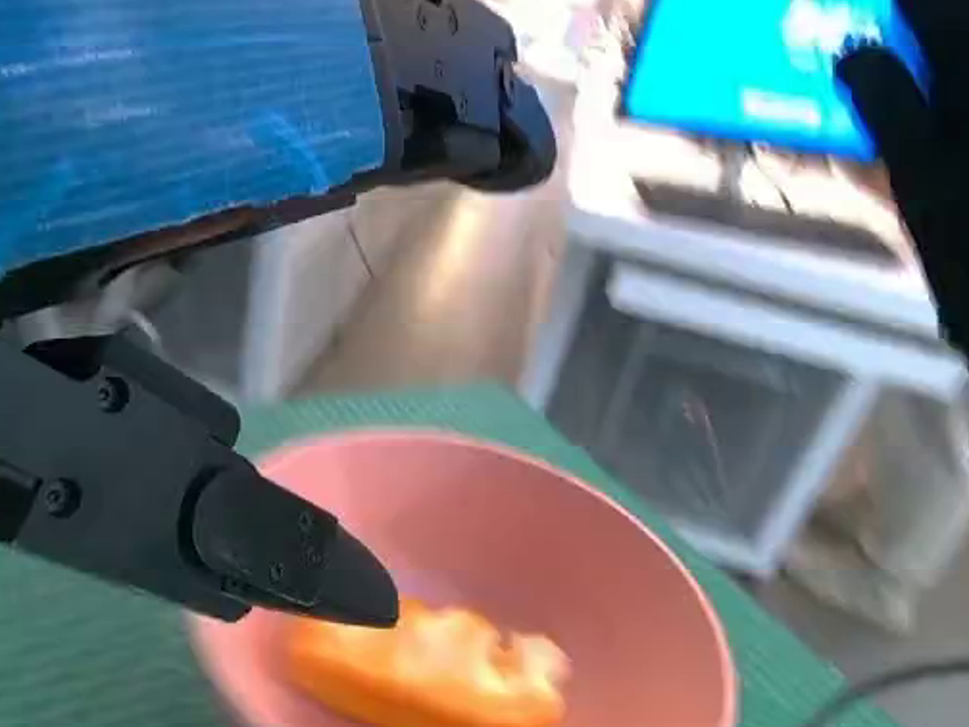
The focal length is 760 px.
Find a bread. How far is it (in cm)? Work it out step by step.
Position in the image: (437, 677)
Edge pixels: (294, 625), (562, 717)
Size in the image = √((562 − 294)² + (717 − 625)²) = 283 px
True size ≈ 10.6 cm
Depth = focal length × true size / size in the image = 760 × 10.6 / 283 = 28.5 cm
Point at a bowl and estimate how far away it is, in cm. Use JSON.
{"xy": [475, 527], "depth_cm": 35.8}
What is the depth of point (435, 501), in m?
0.356
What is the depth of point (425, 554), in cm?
35.4
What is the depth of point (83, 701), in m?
0.314
